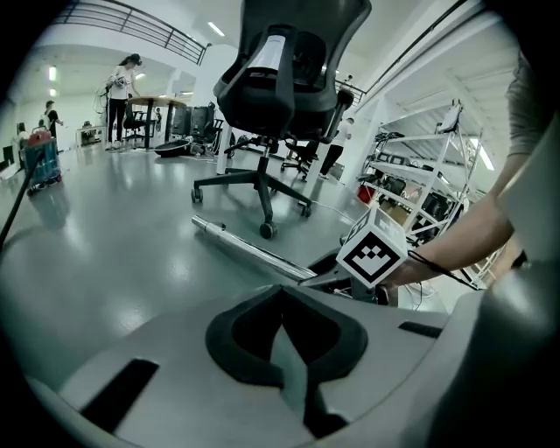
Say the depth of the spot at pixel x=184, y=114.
About 2.92 metres.
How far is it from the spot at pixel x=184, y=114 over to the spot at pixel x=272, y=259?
About 5.30 metres.
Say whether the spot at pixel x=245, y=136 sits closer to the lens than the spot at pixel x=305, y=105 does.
Nope.
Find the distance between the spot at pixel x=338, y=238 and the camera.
About 0.70 metres.
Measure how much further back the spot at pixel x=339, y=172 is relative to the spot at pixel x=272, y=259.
About 5.78 metres.
